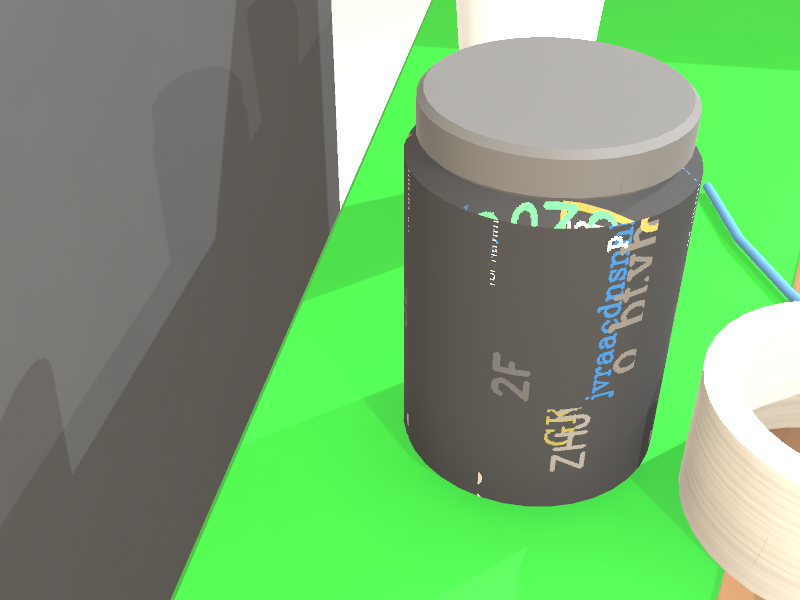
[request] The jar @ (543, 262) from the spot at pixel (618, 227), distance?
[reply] 0.021m
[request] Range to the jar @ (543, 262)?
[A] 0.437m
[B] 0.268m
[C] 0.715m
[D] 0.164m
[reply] B
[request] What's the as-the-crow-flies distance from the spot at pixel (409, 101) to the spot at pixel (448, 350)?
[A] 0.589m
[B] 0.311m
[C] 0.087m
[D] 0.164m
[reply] B
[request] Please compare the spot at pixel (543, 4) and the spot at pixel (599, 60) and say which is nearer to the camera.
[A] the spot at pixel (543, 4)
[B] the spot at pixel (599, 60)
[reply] B
